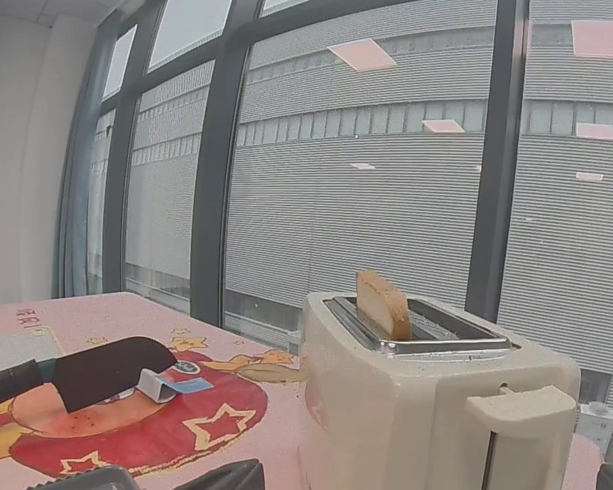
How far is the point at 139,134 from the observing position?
290.7 cm

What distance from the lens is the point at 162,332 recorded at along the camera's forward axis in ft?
2.283

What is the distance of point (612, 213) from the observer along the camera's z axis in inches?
30.89

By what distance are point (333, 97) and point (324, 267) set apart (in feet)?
2.458

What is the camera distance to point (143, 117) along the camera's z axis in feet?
9.454

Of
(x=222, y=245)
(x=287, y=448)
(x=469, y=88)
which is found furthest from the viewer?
(x=222, y=245)

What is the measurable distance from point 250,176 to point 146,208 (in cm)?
118.9

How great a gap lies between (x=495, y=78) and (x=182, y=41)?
235.3cm

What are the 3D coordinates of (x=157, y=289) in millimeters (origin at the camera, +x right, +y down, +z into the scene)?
(-1056, 282, 2539)

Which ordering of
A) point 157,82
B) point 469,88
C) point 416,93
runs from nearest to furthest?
point 469,88
point 416,93
point 157,82

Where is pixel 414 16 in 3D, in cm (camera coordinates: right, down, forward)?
(37.3, -95.3, 130.3)

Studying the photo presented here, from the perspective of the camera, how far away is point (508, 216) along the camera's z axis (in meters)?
0.992

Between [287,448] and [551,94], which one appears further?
[551,94]

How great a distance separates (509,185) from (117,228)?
9.629 feet

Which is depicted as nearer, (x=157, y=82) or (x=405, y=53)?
(x=405, y=53)

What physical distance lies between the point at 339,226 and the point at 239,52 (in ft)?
3.985

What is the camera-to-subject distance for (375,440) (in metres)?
0.133

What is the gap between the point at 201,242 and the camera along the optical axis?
1953mm

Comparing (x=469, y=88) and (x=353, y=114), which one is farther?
(x=353, y=114)

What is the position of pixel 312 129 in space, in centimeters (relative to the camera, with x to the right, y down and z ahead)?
(1.0, -52.4, 163.3)

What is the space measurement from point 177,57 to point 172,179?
2.846 ft

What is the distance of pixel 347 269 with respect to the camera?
1.458m

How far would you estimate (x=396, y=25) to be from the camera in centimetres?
136.0
